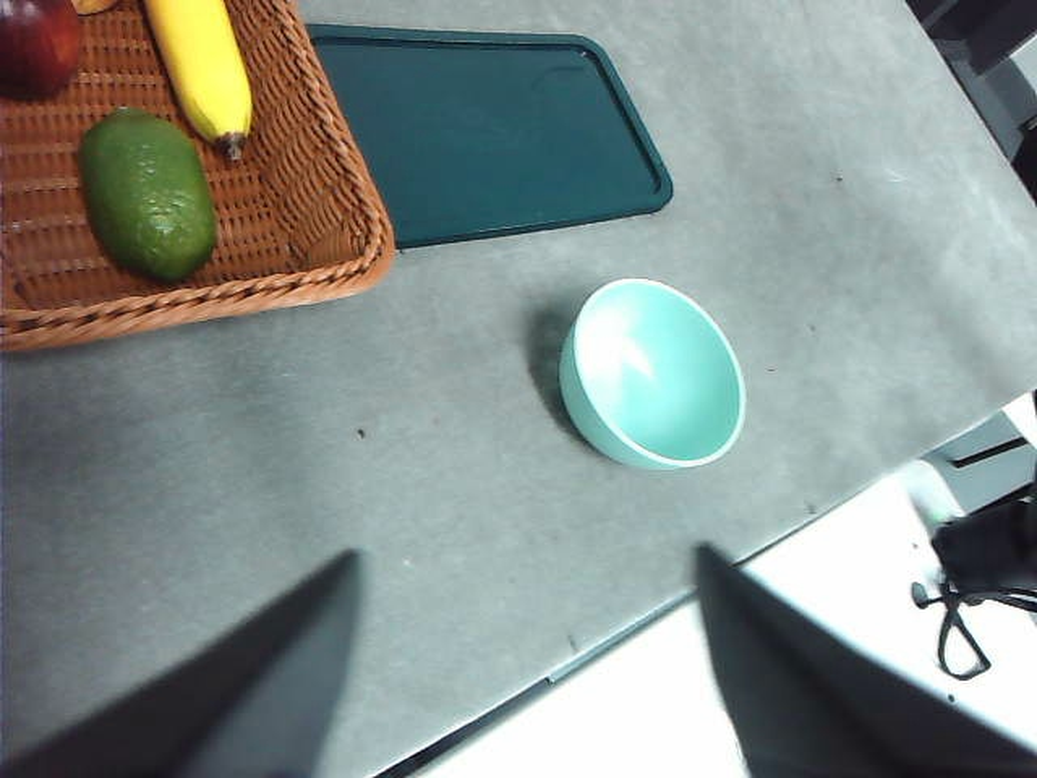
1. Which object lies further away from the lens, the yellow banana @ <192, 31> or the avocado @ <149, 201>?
yellow banana
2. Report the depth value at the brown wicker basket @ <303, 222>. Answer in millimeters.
396
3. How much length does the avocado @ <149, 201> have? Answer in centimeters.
8.2
